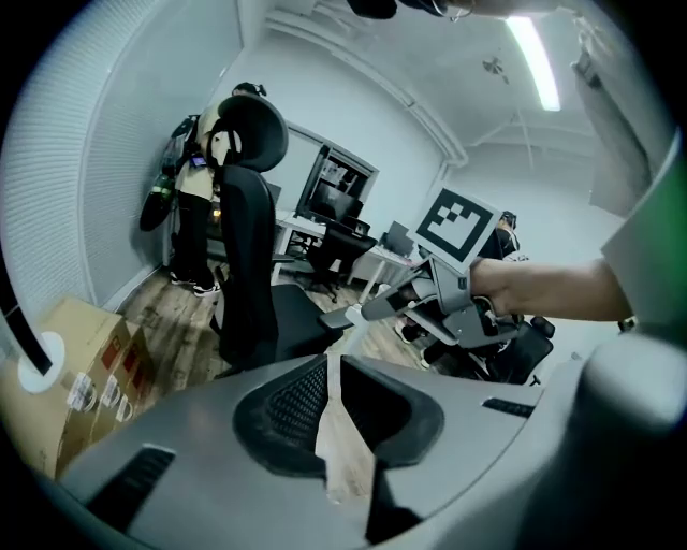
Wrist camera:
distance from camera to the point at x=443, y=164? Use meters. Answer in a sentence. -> Relative to the camera, the point at x=443, y=164 sits at a depth of 2.30 meters.
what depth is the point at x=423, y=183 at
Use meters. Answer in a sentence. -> From where the picture was taken, the point at x=423, y=183 is about 2.39 meters away.
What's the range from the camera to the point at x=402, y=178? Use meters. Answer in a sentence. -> The point at x=402, y=178 has a depth from the camera of 2.23 meters.
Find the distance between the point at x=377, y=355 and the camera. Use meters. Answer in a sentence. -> In this image, the depth of the point at x=377, y=355 is roughly 1.44 meters.
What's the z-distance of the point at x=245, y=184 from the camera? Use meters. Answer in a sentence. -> Seen from the camera, the point at x=245, y=184 lies at a depth of 0.23 meters.
